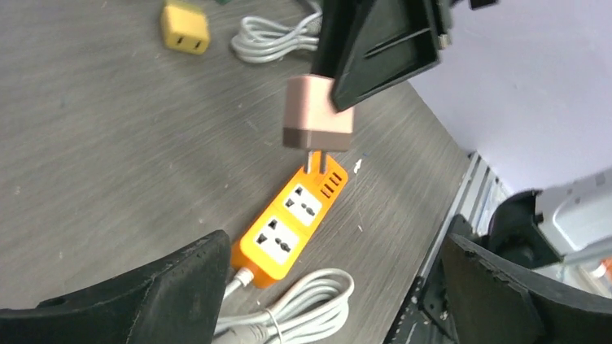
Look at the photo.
lateral correction for the plug near (184, 18): left
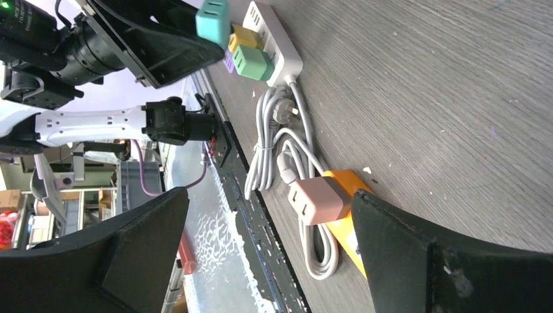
lateral correction for the teal plug near (220, 29): left
